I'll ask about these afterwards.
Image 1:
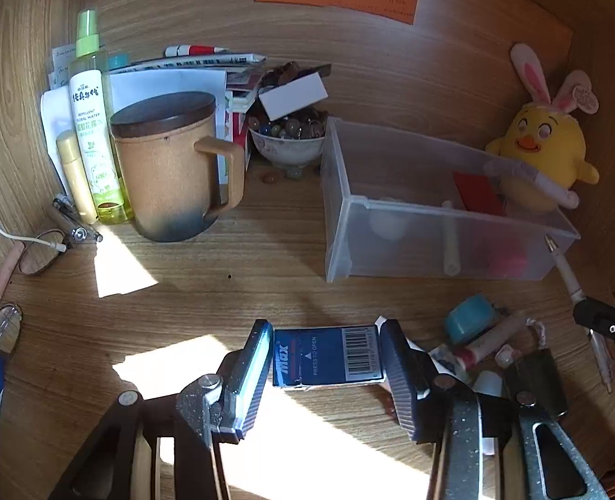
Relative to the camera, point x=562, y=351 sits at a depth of 17 centimeters.
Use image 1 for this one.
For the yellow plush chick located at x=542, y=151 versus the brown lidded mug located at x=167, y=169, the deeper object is the yellow plush chick.
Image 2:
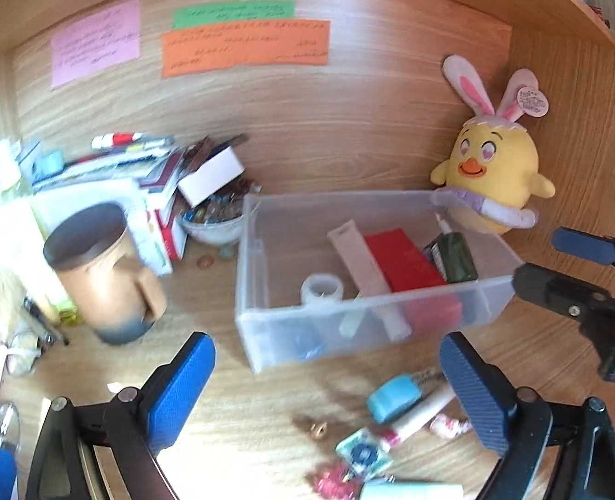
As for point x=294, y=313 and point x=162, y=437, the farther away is point x=294, y=313.
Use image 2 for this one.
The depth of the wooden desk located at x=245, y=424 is 18 centimeters.
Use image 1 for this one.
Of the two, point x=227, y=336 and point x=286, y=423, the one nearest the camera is point x=286, y=423.
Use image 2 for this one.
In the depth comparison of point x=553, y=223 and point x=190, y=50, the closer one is point x=190, y=50.
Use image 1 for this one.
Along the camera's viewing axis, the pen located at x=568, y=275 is 15 centimeters out.
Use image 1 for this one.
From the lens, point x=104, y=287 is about 19 centimeters away.
